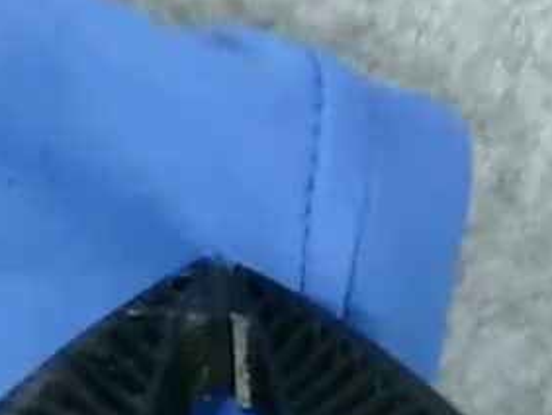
How far back from the lens is the surface at [110, 333]?
=> Approx. 113mm.
Estimate the camera's range to the surface at [423, 347].
=> Approx. 133mm.
What depth would a depth sensor at the camera report for the surface at [515, 8]?
=> Approx. 133mm.
